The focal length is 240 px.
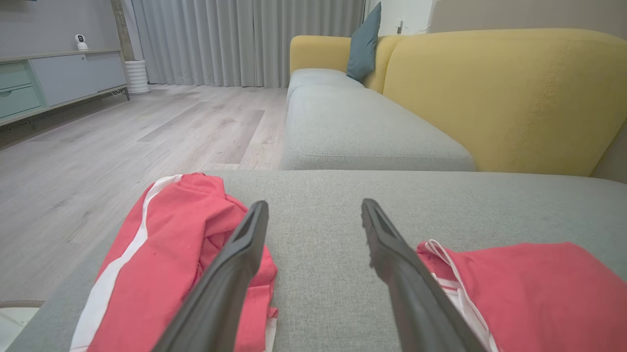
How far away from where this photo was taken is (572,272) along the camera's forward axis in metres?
0.223

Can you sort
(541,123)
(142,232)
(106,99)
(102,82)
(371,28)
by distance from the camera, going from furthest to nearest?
(106,99) → (102,82) → (371,28) → (541,123) → (142,232)

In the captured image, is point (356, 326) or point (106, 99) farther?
point (106, 99)

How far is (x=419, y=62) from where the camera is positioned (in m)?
1.106

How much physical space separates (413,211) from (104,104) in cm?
313.4

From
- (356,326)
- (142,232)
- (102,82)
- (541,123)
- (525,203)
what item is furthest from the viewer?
(102,82)

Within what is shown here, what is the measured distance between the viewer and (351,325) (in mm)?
210

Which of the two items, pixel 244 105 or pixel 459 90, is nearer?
pixel 459 90

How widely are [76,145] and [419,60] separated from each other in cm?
204.1

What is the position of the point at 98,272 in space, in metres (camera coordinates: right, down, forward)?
(-0.247, 0.098, 0.263)

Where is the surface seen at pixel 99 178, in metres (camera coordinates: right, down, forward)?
(-1.046, -0.040, 1.127)

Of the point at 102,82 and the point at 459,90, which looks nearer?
the point at 459,90

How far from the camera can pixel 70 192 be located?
39.84 inches

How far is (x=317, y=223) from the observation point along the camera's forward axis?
1.053 feet

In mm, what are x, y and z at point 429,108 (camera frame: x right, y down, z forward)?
(486, -331, 1000)

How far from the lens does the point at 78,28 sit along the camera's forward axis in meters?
2.178

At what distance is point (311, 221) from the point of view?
0.324m

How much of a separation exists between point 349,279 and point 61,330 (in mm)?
276

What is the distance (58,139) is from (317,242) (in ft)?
7.073

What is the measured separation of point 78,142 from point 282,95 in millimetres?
2154

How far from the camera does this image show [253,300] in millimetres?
208

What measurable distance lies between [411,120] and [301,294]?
32.89 inches

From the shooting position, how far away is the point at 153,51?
3.255 m
